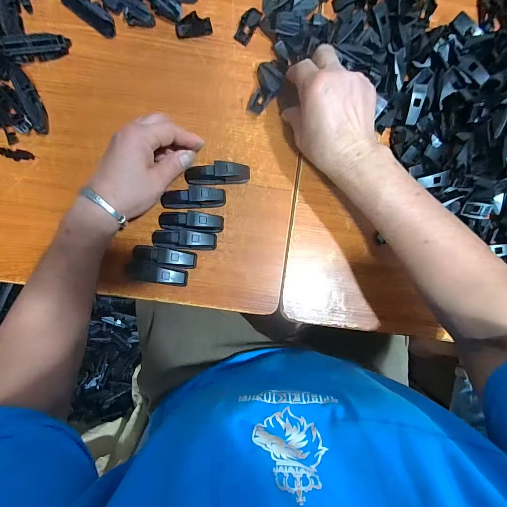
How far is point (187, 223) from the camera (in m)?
0.34
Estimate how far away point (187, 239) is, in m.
0.34
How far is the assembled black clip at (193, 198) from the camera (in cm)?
35.0
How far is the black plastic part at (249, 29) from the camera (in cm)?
35.2
